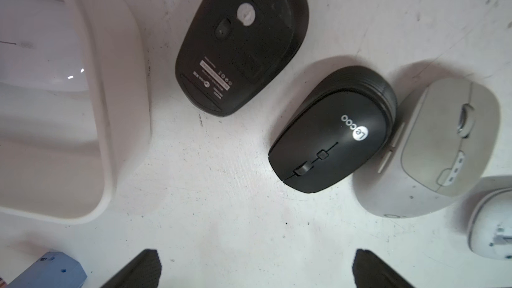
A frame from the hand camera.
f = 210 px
If I put my fingers on the right side of the black mouse near x=340, y=126, from the camera's view, are they between the black mouse near x=340, y=126 and the white mouse near x=429, y=165?
Yes.
In a pixel editor, which arrow, right or left, would you hold to drag a marker placed on the black mouse near x=340, y=126 over to the white mouse near x=429, y=165?
Right.
